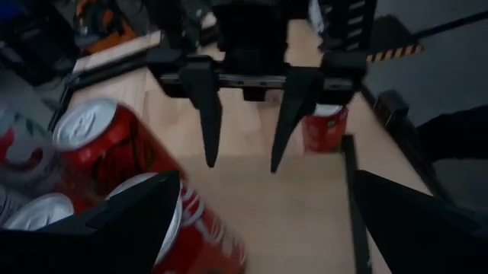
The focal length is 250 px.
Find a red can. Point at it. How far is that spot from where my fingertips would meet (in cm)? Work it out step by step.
Where the fingertips would meet: at (268, 182), depth ≈ 11.0 cm
Red can: at (105, 143), depth ≈ 18.8 cm
Ahead = object depth − fingertip depth = 18.8 − 11.0 = 7.8 cm
Right of the fingertips ≈ -11.7 cm
Down from the fingertips ≈ -1.6 cm
Straight-line distance = √(ahead² + right² + down²) = √(7.8² + (-11.7)² + (-1.6)²) = 14.2 cm
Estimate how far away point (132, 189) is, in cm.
8.3
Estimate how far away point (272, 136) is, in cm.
47.5
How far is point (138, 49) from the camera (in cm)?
77.4
